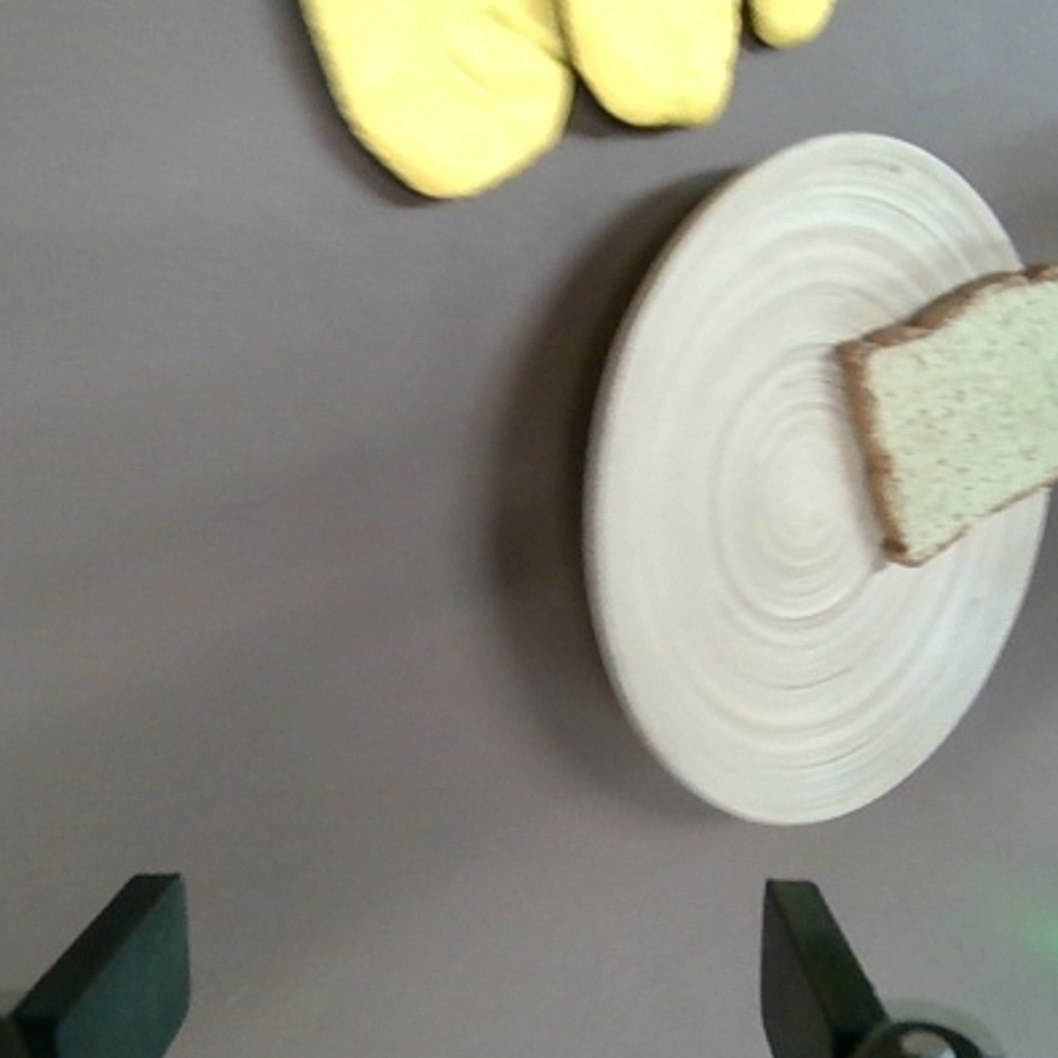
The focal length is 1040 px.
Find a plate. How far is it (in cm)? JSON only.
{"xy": [794, 668], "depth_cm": 47.3}
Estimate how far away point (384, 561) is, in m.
0.373
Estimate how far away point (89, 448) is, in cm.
31.1
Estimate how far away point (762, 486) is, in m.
0.444
